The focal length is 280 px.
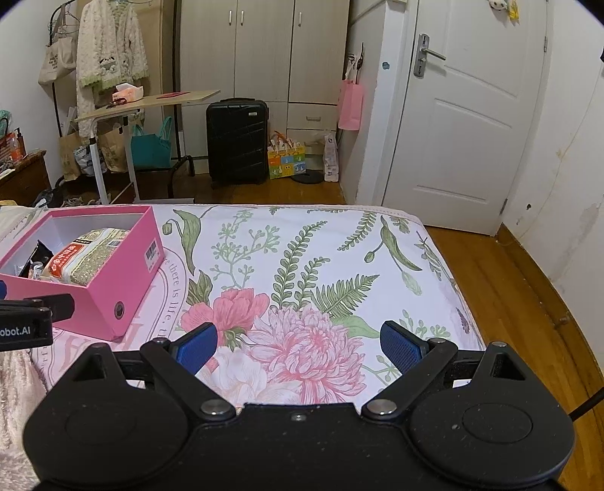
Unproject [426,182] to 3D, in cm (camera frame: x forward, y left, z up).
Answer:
(135.2, -68.9, 42.3)

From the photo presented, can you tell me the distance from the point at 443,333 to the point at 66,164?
2269 mm

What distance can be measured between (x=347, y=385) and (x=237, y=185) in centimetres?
162.9

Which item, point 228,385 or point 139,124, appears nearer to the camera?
point 228,385

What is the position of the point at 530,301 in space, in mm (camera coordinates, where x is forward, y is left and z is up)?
(1091, -1229, -210)

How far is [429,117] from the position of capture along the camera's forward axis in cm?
112.8

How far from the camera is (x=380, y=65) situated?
39.52 inches

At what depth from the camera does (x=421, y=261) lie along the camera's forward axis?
0.512m

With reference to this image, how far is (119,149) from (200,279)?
147.6 cm

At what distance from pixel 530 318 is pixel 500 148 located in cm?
91.6

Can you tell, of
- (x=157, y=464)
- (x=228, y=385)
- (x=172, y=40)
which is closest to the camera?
(x=157, y=464)

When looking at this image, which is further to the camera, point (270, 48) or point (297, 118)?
point (297, 118)

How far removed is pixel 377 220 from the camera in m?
0.620

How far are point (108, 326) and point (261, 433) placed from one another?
36.8cm

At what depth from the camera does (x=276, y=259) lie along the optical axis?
19.50 inches

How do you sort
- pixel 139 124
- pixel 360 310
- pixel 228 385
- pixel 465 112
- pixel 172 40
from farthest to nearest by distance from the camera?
pixel 139 124, pixel 172 40, pixel 465 112, pixel 360 310, pixel 228 385

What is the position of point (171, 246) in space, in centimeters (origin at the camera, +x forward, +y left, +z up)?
(51.8, 24.7, 3.1)

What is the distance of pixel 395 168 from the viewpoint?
132.1 centimetres

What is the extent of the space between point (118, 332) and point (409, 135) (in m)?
1.384

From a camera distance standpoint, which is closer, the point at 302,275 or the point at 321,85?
the point at 302,275

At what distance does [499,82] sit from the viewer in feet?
3.065

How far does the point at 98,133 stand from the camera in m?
1.228

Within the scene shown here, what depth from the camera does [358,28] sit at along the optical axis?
120.9 cm
